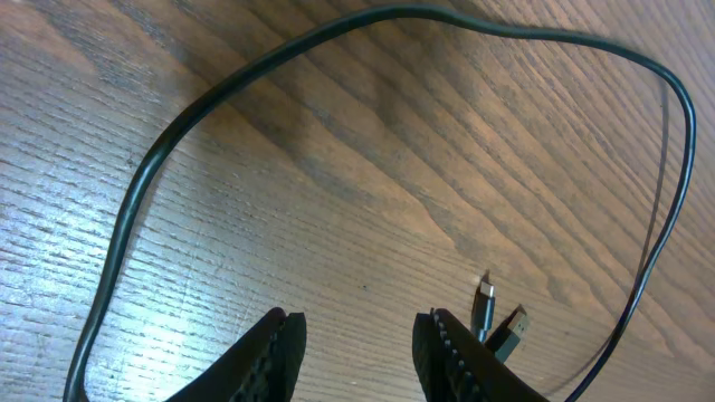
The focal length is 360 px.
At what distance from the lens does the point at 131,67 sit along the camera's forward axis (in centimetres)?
11.2

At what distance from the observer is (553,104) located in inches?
7.21

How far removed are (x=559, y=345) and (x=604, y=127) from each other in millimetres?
146

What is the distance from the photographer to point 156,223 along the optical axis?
0.13 metres

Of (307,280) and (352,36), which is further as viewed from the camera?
(307,280)

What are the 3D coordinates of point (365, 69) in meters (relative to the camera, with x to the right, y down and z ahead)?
(0.002, -0.051, 0.141)

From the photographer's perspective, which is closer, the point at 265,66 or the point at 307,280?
the point at 265,66

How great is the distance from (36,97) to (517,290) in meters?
0.23

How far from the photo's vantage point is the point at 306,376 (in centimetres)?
17.1

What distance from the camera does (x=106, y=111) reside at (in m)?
0.11

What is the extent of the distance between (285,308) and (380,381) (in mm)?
73

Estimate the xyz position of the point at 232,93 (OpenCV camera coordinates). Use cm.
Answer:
(-4.4, -3.8, 12.5)

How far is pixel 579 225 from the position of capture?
0.22 meters

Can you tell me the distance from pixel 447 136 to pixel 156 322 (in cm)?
14.2

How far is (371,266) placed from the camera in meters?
0.17

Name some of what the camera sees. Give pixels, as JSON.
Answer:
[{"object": "long black cable", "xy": [150, 168]}]

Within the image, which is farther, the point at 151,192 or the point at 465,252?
the point at 465,252

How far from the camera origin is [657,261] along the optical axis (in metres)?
0.27
